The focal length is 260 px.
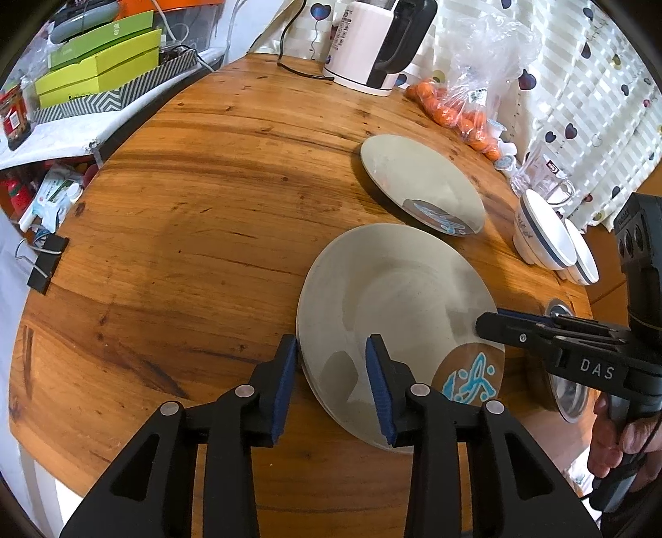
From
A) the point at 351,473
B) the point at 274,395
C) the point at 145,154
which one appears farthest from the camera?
the point at 145,154

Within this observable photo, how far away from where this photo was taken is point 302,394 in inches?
5.07

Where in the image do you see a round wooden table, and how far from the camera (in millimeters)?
(186, 199), 167 millimeters

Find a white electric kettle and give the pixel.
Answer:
[372, 42]

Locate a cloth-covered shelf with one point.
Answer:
[54,137]

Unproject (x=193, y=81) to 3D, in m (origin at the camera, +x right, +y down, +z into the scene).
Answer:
(-0.281, -0.405, 0.351)

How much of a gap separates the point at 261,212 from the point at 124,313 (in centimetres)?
12.0

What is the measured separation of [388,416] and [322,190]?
181 millimetres

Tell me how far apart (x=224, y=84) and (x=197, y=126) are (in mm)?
141

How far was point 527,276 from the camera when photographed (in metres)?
0.24

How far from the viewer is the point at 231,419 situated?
0.206ft

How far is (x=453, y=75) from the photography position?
335mm

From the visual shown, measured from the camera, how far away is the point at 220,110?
23.5 cm

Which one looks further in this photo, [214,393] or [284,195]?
[284,195]

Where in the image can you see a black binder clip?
(46, 265)

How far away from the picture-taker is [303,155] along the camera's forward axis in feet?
0.73

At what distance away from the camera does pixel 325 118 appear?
0.27 m

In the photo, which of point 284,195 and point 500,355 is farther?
point 284,195

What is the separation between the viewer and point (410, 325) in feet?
0.51

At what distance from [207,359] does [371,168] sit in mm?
199

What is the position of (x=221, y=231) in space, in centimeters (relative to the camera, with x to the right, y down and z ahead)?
(-7.4, -3.1, 16.2)
